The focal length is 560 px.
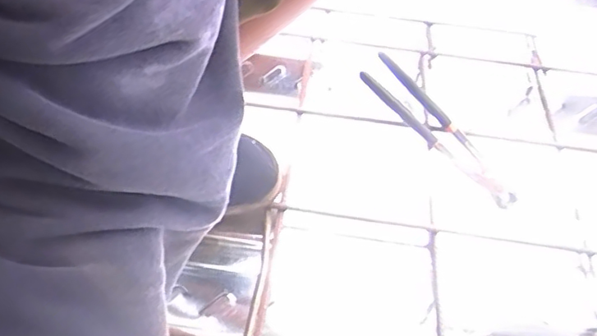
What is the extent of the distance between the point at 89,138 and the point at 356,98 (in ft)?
1.87

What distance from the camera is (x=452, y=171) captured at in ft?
2.08

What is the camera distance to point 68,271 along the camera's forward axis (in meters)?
0.23

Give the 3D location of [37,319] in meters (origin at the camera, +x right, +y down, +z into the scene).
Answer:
(-0.106, 0.062, 0.225)

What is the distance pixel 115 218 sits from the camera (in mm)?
223

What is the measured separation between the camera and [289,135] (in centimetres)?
67.3

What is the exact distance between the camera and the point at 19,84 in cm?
18.3

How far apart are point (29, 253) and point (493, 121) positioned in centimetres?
64.5

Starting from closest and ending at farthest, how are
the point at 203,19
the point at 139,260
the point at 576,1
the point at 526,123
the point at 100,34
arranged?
the point at 100,34 < the point at 203,19 < the point at 139,260 < the point at 526,123 < the point at 576,1

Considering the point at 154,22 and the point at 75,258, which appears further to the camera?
the point at 75,258

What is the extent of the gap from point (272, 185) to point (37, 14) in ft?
1.23

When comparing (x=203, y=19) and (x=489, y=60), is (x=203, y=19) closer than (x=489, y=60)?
Yes

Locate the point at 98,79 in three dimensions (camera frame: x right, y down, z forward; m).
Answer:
(-0.072, -0.032, 0.198)

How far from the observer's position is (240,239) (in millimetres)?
540

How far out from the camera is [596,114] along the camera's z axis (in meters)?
0.72

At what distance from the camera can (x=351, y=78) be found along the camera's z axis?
2.414ft

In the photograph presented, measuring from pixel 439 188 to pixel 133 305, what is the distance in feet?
1.56

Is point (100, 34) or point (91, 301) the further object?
point (91, 301)

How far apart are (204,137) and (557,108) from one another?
0.62 m

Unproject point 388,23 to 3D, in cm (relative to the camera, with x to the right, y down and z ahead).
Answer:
(13.4, -21.7, 83.3)

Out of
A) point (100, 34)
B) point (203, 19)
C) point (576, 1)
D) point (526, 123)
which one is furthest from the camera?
point (576, 1)

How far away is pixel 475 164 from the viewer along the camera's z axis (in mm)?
635

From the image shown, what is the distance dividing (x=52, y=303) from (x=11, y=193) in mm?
48
